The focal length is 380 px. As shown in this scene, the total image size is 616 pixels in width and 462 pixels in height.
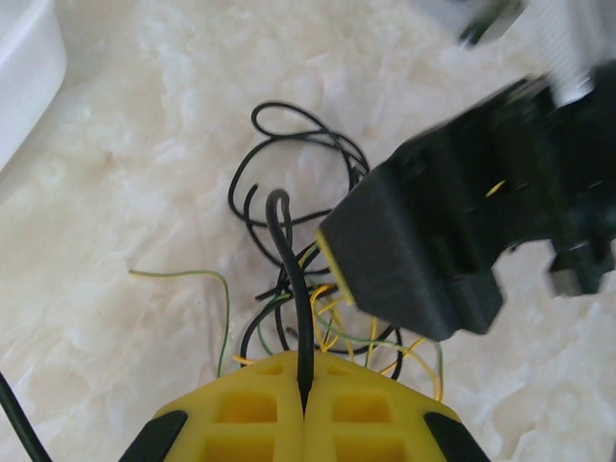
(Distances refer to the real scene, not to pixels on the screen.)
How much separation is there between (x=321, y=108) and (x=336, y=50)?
0.055 meters

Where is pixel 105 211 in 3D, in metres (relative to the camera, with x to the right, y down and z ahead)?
(-0.106, -0.012, 0.203)

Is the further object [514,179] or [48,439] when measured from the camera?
[48,439]

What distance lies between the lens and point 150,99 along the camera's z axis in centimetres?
23.0

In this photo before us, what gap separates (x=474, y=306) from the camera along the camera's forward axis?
0.113 metres

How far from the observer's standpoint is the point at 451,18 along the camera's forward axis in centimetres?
12.1

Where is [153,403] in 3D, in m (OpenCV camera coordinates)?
(-0.072, 0.082, 0.182)

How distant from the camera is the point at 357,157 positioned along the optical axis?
10.17 inches

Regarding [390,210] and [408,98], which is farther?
[408,98]

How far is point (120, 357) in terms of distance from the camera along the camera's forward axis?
0.184m

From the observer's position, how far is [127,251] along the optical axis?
20.0cm

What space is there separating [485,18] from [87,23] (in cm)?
23.3

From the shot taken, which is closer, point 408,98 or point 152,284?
point 152,284

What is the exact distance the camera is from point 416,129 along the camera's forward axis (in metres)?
0.281

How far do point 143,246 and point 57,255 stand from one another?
0.136 feet

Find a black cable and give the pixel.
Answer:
(291,270)

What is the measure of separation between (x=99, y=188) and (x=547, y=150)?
20.5 centimetres

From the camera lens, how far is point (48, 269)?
187 mm
